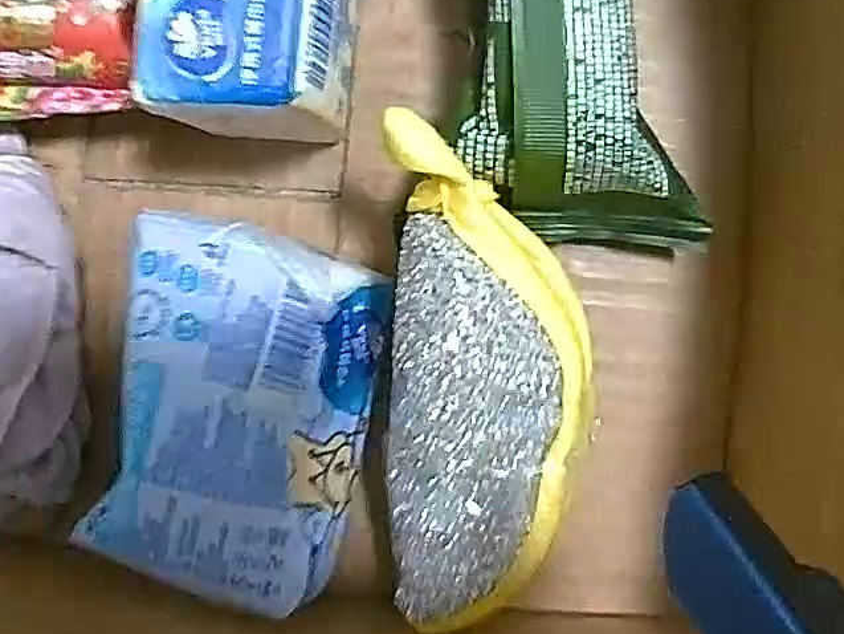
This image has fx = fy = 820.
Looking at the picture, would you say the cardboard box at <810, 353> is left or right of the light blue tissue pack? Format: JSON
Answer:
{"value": "right"}
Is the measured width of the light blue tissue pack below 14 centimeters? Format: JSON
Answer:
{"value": true}
